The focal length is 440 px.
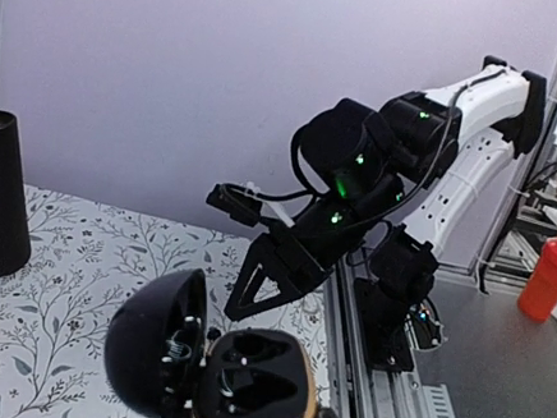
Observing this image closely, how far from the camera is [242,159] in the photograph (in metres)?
0.751

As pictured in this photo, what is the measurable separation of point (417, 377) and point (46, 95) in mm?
775

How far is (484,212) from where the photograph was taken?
2.547 ft

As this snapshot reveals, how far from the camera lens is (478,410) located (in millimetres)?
501

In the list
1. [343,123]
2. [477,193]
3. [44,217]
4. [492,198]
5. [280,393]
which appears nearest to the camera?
[280,393]

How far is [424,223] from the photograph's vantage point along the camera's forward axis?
542mm

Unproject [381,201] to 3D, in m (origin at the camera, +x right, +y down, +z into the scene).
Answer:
(0.093, -0.007, 0.385)

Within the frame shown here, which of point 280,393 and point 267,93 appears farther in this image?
point 267,93

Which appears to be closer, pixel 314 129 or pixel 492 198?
pixel 314 129

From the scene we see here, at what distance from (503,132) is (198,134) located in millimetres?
488

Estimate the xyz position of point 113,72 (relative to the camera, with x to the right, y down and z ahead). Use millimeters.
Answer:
(-284, -237, 689)

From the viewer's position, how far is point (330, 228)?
0.391 meters

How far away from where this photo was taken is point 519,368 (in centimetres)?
59.4

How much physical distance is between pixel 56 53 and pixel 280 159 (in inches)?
17.60

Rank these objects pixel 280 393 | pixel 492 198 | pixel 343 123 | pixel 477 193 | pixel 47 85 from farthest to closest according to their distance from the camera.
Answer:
pixel 492 198
pixel 47 85
pixel 477 193
pixel 343 123
pixel 280 393

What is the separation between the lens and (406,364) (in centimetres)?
54.7

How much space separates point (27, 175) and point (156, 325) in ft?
2.839

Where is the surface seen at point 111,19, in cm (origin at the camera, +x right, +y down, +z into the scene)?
(-27.7, -31.9, 64.8)

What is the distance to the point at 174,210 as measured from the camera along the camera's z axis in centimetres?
80.0

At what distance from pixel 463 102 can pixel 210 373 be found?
1.399 ft

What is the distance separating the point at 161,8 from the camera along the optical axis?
639 mm

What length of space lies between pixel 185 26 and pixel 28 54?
0.310 metres

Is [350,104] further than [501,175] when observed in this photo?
No
